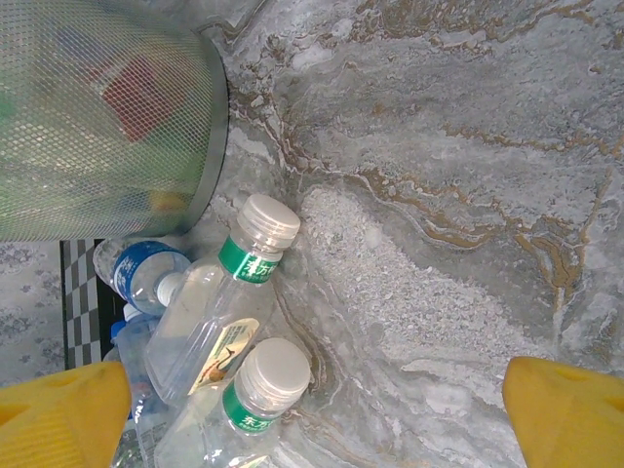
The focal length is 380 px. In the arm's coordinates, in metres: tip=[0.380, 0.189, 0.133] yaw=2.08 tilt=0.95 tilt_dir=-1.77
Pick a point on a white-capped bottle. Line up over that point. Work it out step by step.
White-capped bottle: at (224, 297)
Where the gripper would land: (499, 328)
Offset right in the picture ≈ -0.157 m
Offset up in the picture ≈ 0.013 m
Picture right, in the arm's axes = (cos(yaw), sin(yaw)) = (cos(2.08), sin(2.08)) = (-0.487, 0.873)
Picture up, in the arm's axes = (-sin(yaw), cos(yaw)) = (-0.873, -0.487)
Move = offset right · picture right + offset up · picture up = -0.157 · (-0.487, 0.873) + 0.013 · (-0.873, -0.487) = (0.065, -0.143) m
Target = tip + move = (0.380, 0.189) + (0.065, -0.143) = (0.445, 0.046) m
Length of the move = √(0.065² + (-0.143)²) = 0.157 m
Lined up before the move (within 0.02 m)? 0.157 ≥ 0.02, so no
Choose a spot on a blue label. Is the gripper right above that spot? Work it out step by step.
Blue label: at (131, 258)
Where the gripper would land: (499, 328)
Offset right in the picture ≈ -0.290 m
Offset up in the picture ≈ 0.045 m
Picture right, in the arm's axes = (cos(yaw), sin(yaw)) = (cos(2.08), sin(2.08)) = (-0.487, 0.873)
Picture up, in the arm's axes = (-sin(yaw), cos(yaw)) = (-0.873, -0.487)
Move = offset right · picture right + offset up · picture up = -0.290 · (-0.487, 0.873) + 0.045 · (-0.873, -0.487) = (0.102, -0.275) m
Target = tip + move = (0.380, 0.189) + (0.102, -0.275) = (0.482, -0.086) m
Length of the move = √(0.102² + (-0.275)²) = 0.293 m
Lined up (within 0.02 m)? 0.293 ≥ 0.02, so no
